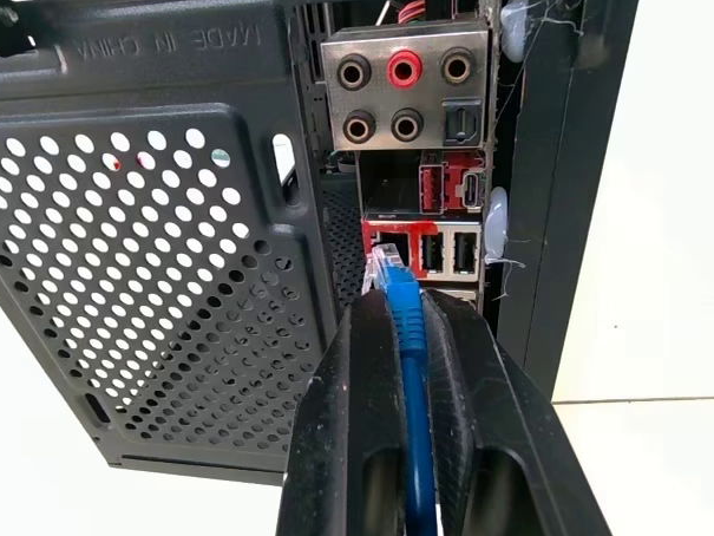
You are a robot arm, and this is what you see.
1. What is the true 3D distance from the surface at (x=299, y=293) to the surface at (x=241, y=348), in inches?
1.3 in
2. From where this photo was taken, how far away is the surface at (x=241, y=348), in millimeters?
156 mm
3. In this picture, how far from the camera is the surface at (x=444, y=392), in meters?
0.071 m
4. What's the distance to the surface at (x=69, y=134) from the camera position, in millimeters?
119 mm
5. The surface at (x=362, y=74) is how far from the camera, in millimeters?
103 mm
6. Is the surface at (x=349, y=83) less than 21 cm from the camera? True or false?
true
